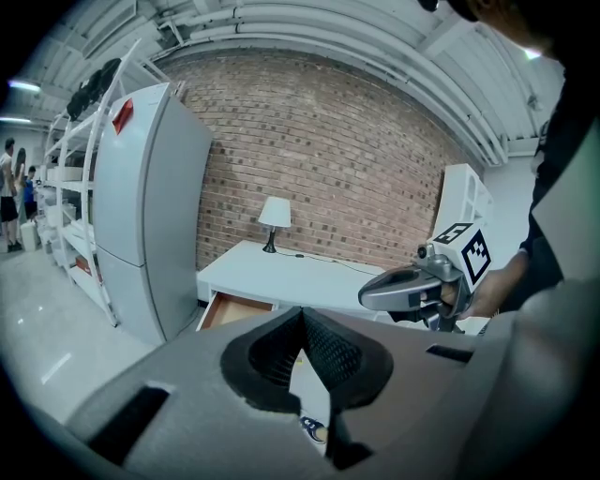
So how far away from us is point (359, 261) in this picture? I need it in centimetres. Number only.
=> 119
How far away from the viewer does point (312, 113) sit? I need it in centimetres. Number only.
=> 89
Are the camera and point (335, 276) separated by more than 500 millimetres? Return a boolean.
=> True
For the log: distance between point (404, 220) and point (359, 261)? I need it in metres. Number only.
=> 0.58
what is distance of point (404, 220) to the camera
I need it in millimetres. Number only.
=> 1135
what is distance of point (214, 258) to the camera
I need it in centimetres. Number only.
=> 109
